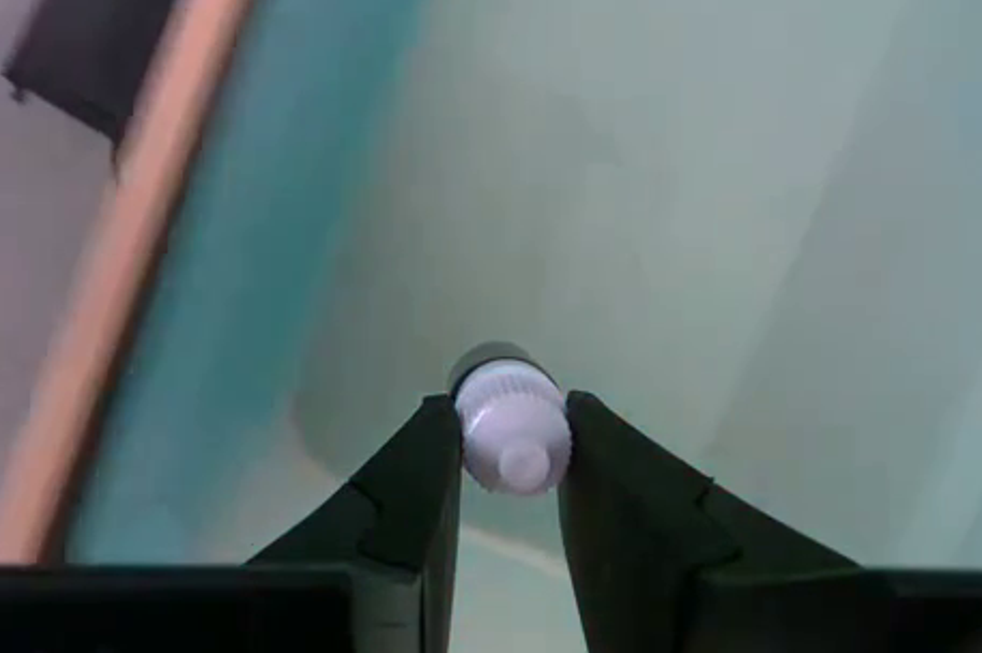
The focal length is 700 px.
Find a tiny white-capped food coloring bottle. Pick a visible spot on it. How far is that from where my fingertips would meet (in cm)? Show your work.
Where the fingertips would meet: pixel (513, 424), depth ~ 11.0 cm
Tiny white-capped food coloring bottle: pixel (506, 426), depth ~ 9.2 cm
Ahead = object depth - fingertip depth = 9.2 - 11.0 = -1.8 cm
Right of the fingertips ~ -0.3 cm
Down from the fingertips ~ -0.3 cm
Total distance = sqrt(ahead**2 + right**2 + down**2) = sqrt((-1.8)**2 + (-0.3)**2 + (-0.3)**2) = 1.8 cm
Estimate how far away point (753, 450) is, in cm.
14.4
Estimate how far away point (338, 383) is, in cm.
14.2
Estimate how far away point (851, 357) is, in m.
0.14
